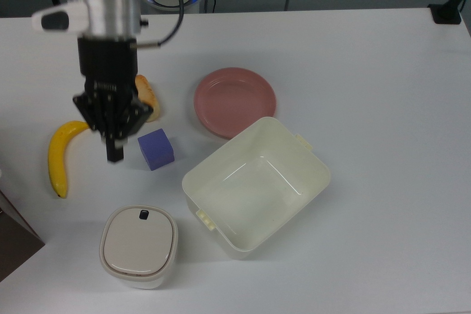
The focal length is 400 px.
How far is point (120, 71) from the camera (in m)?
0.51
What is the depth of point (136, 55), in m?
0.53
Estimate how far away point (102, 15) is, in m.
0.47
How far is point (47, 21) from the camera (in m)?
0.47
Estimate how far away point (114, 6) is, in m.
0.47
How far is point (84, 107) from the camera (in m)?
0.57
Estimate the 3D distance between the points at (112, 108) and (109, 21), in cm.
11.2
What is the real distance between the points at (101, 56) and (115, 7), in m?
0.06
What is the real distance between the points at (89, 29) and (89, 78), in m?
0.06
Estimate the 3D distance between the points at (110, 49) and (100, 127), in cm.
11.9
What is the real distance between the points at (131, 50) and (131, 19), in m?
0.04
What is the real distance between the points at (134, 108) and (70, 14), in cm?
13.5
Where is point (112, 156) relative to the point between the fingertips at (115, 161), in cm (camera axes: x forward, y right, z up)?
-1.6, 0.0, 0.8
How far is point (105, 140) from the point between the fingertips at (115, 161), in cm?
3.5
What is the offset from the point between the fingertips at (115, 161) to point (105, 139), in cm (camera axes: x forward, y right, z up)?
-1.3, -1.2, 3.1
